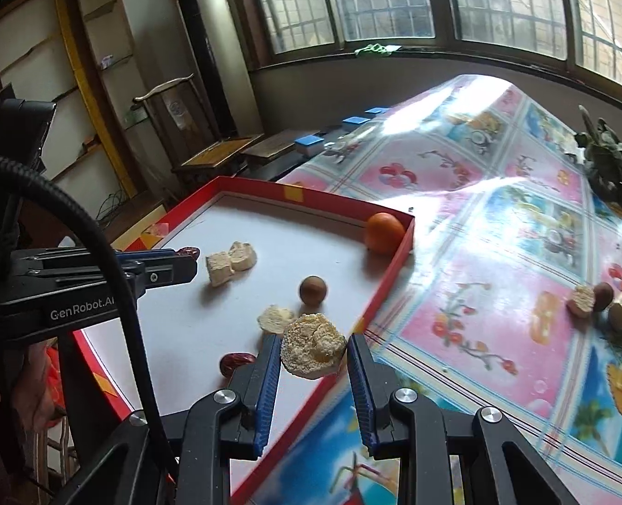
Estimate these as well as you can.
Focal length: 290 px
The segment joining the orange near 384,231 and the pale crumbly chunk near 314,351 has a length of 14.1cm.
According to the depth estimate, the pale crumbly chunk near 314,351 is 11.4cm from the camera.
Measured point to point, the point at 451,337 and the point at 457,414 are 12.1cm apart.
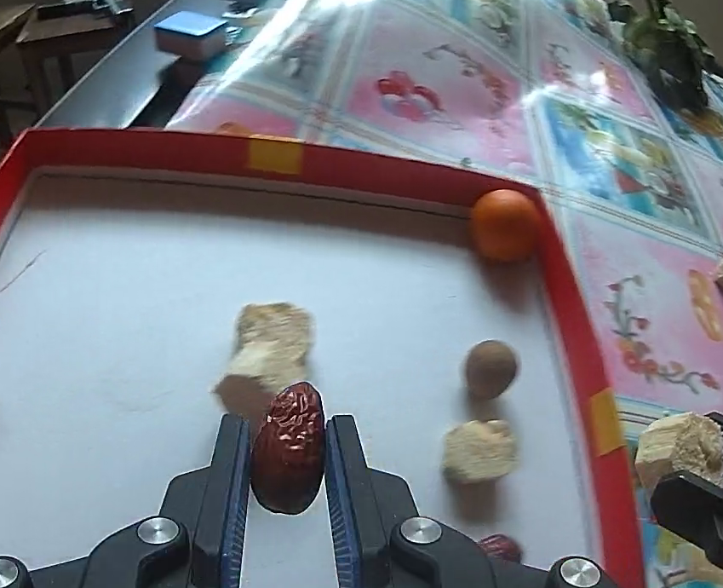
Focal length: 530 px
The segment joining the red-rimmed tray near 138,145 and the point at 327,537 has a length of 19.0cm.
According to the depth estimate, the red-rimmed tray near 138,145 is 22.5cm from the camera.
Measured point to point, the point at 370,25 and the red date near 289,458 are 31.9cm apart.
